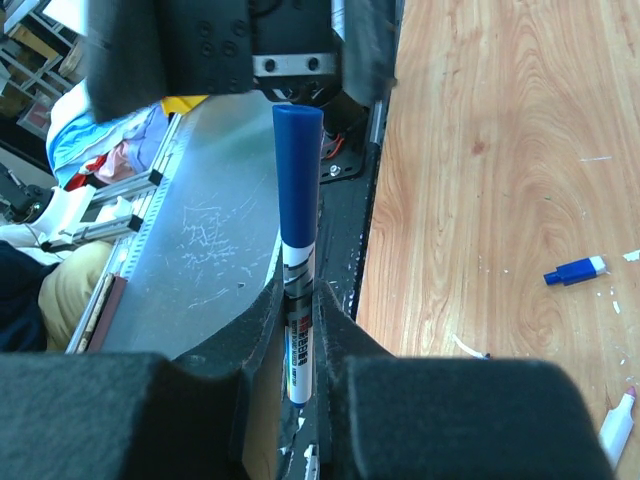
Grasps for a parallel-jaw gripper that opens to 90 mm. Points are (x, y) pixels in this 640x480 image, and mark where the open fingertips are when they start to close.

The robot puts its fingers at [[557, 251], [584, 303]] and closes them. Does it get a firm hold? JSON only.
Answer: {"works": true}

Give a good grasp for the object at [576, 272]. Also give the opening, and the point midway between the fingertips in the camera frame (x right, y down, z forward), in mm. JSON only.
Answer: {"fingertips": [[565, 256], [583, 296]], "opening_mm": 34, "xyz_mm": [196, 29, 295]}

